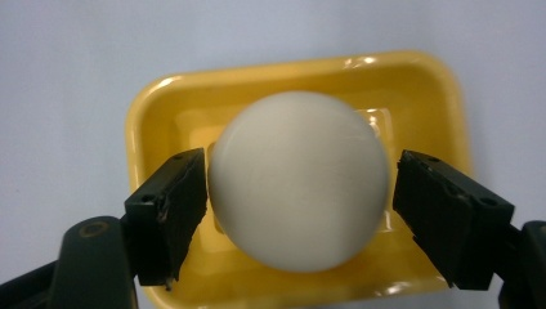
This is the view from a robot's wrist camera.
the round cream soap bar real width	5.9 cm
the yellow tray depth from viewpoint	11.5 cm
